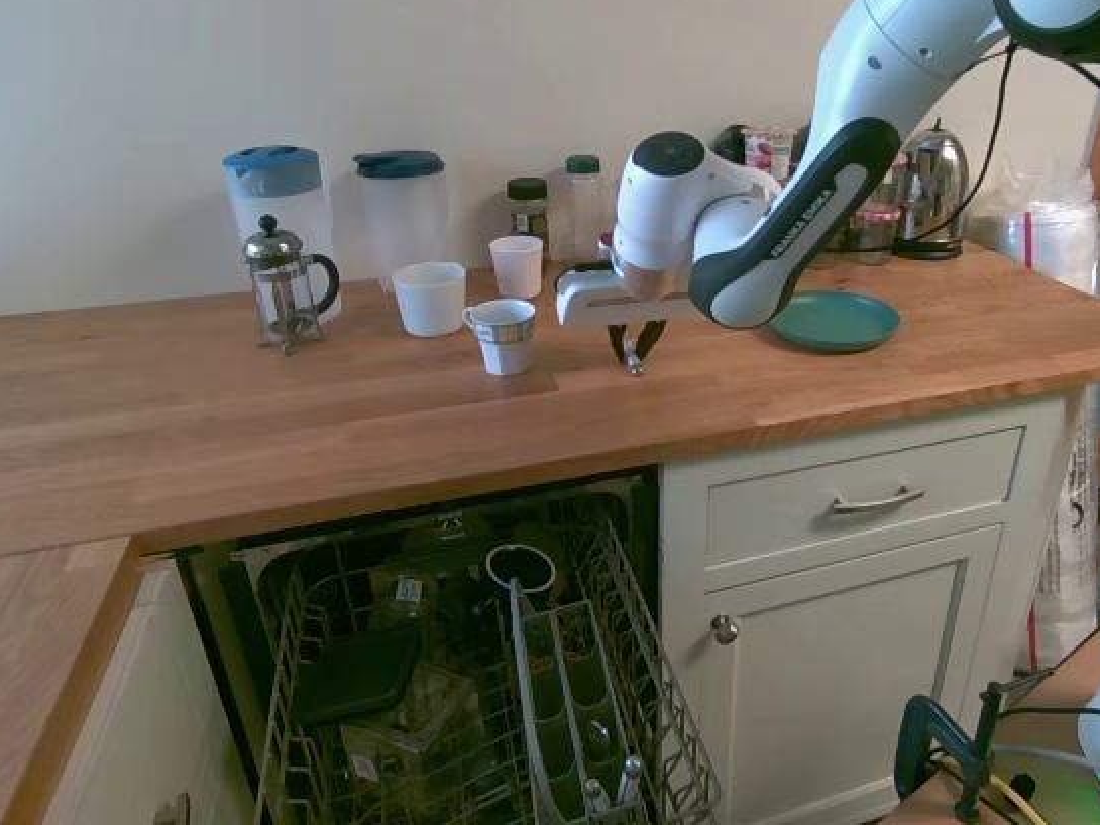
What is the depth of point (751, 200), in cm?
79.3
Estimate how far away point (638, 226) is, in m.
0.807
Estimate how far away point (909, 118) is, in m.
0.647
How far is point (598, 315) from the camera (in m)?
0.935
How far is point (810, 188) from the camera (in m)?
0.669
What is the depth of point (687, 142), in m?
0.781
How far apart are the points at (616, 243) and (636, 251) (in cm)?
3.1
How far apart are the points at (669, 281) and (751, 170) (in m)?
0.147
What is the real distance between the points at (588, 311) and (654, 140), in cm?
22.6
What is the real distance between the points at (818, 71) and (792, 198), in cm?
10.8
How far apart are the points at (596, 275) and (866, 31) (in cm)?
39.3
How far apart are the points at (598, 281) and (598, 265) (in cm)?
1.9
